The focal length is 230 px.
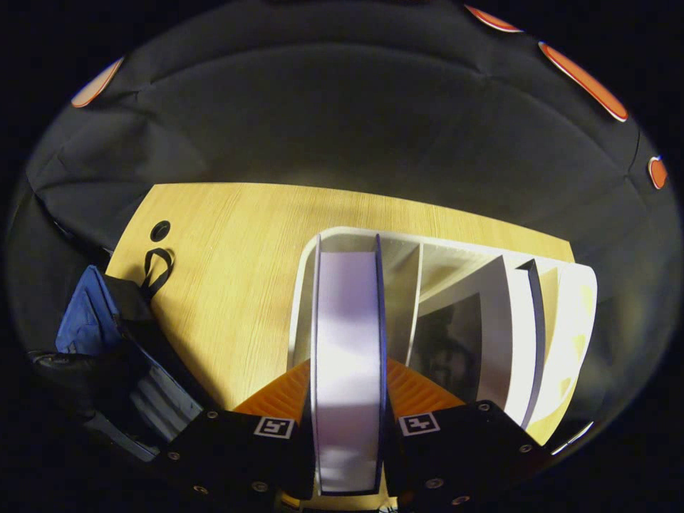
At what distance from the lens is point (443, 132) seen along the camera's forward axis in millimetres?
188

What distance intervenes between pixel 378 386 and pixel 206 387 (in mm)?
298

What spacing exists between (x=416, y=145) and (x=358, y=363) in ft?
0.843

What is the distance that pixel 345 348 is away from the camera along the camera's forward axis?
0.352 ft

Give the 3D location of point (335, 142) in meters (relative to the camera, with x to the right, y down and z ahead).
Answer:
(-0.008, -0.160, 0.250)

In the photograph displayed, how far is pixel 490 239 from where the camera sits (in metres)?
0.377

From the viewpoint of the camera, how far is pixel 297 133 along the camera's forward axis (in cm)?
23.4

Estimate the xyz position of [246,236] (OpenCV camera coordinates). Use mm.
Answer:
(-156, -38, 348)

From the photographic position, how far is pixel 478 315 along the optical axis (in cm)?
12.6

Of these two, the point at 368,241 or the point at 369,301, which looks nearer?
the point at 369,301

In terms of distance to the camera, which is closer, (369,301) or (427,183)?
(369,301)

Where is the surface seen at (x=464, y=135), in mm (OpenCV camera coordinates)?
(130, -147, 184)

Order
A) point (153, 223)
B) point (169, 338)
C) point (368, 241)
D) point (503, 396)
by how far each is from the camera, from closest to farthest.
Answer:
1. point (503, 396)
2. point (368, 241)
3. point (169, 338)
4. point (153, 223)

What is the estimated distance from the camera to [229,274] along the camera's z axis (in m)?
0.318

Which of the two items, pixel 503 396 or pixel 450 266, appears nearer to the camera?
pixel 503 396

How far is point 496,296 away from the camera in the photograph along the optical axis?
0.110 m

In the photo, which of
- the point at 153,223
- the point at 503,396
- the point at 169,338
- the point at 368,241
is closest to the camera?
the point at 503,396

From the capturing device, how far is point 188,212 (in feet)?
1.196

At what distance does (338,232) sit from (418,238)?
0.057 meters

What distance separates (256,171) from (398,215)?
0.262 m

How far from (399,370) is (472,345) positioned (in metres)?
0.055

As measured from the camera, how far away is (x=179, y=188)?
390 millimetres

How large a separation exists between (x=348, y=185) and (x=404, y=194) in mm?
98
